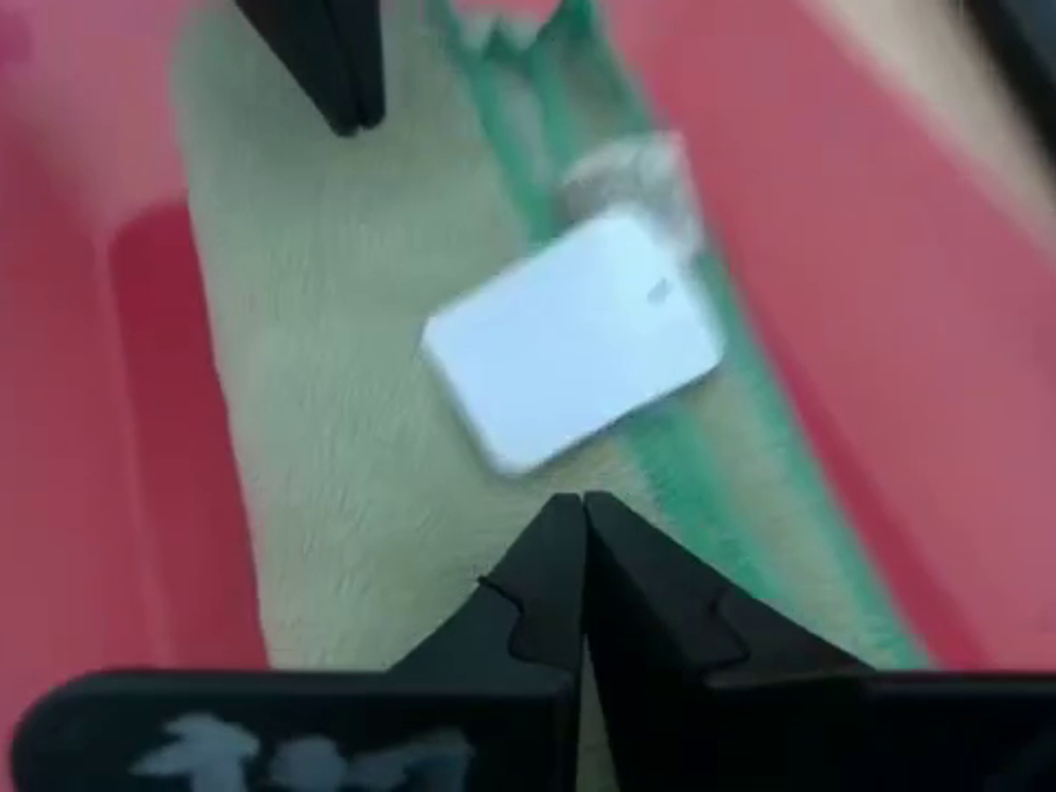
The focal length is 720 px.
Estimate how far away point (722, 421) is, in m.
0.123
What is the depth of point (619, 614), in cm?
8.0
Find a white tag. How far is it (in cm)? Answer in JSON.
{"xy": [570, 337], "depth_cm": 12.5}
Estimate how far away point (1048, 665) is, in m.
0.158
